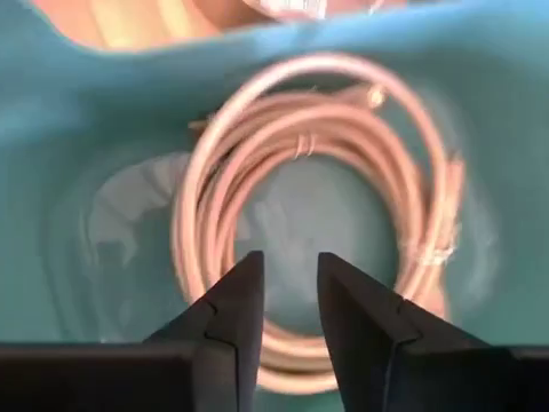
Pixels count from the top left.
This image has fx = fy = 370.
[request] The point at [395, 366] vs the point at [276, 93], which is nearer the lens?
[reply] point at [395, 366]
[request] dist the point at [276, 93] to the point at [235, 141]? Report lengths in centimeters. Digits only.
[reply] 3.3
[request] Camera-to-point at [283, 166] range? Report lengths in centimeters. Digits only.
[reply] 20.7
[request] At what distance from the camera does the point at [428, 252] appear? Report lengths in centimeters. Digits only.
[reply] 19.9
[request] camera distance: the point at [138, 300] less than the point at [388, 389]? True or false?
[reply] false
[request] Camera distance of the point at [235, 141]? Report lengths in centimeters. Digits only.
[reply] 17.9
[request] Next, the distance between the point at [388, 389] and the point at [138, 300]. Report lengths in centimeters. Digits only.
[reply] 14.6
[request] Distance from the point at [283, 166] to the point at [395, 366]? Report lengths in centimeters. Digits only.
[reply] 15.4
